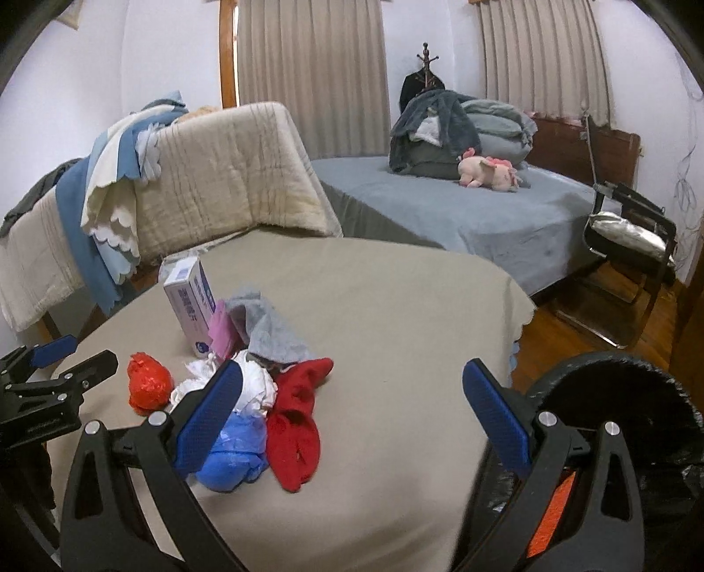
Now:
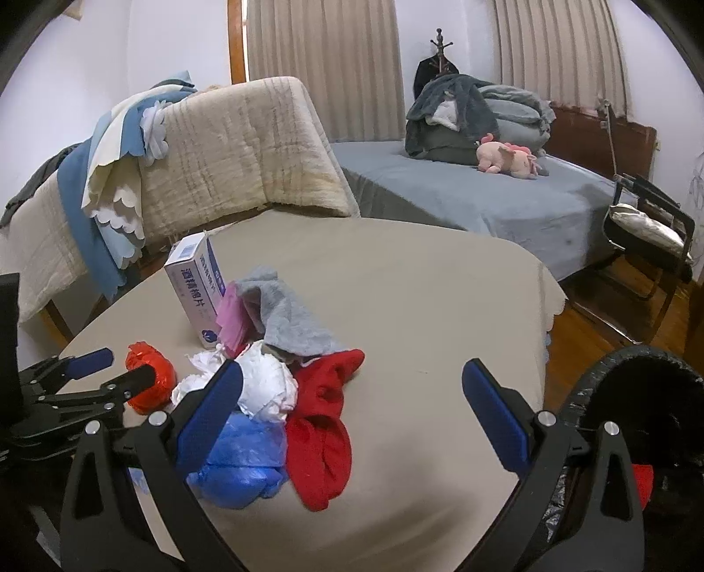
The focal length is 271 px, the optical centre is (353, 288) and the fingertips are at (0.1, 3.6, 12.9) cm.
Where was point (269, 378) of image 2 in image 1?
[252, 380]
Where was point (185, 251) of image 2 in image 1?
[180, 273]
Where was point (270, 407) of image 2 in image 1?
[253, 403]
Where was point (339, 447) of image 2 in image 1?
[310, 438]
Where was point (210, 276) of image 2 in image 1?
[203, 294]
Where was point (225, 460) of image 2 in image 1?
[215, 447]
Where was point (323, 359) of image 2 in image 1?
[298, 366]
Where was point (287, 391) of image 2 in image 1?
[267, 391]
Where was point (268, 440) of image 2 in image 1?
[251, 431]
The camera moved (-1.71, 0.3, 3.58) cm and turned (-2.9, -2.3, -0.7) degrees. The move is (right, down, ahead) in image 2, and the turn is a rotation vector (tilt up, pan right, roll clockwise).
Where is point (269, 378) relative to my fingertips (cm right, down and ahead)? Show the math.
Same point in image 1: (252, 380)
Lens distortion: too large to triangulate
Estimated depth ~ 15.4 cm
Right of the camera ~ -5.2 cm
Down from the camera ~ 5.5 cm
Offset = (right, down, depth) - fingertips = (-5.2, 5.5, 15.4) - (0.1, 3.6, 12.9) = (-5.3, 1.9, 2.5) cm
If I closed now, would that point be between the fingertips? no
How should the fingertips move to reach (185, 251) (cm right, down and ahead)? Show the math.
Same point in image 1: (180, 273)
Lens distortion: too large to triangulate
Estimated depth ~ 20.0 cm
Right of the camera ~ -14.7 cm
Down from the camera ~ -3.3 cm
Offset = (right, down, depth) - fingertips = (-14.7, -3.3, 20.0) - (0.1, 3.6, 12.9) = (-14.8, -6.9, 7.1) cm
If I closed now, would that point be between the fingertips? no
